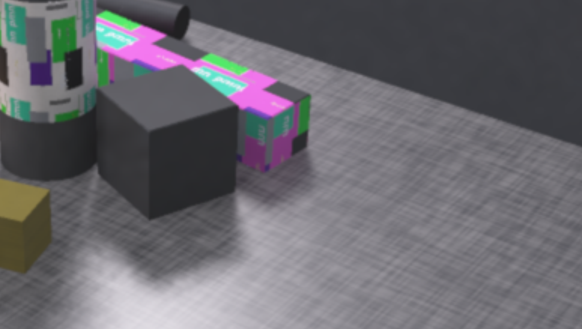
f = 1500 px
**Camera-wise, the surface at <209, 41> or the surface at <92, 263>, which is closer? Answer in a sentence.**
Of the surface at <209, 41> and the surface at <92, 263>, nearest the camera position is the surface at <92, 263>.

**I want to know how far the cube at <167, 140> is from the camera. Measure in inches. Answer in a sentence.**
The image puts the cube at <167, 140> at a depth of 32.5 inches.

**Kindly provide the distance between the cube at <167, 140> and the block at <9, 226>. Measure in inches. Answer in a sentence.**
Going straight from the cube at <167, 140> to the block at <9, 226> covers 4.0 inches.

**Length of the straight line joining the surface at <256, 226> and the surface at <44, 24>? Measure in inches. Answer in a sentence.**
The surface at <256, 226> and the surface at <44, 24> are 6.4 inches apart.

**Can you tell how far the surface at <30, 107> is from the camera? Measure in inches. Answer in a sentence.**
The distance between the camera and the surface at <30, 107> comes out to 33.5 inches.

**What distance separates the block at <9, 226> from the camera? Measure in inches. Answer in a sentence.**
Along the camera's viewing axis, the block at <9, 226> is 30.7 inches out.

